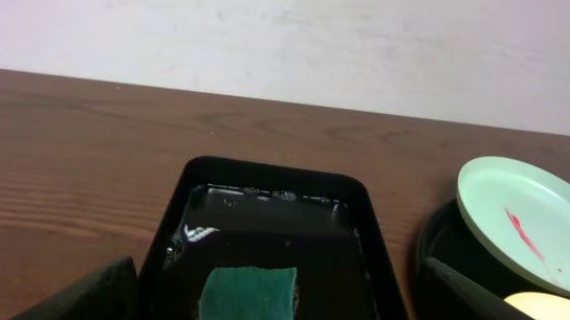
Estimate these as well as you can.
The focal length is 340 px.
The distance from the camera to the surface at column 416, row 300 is 293mm.
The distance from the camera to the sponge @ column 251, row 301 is 257mm.
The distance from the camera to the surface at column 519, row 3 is 542mm.
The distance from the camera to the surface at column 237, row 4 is 497mm.
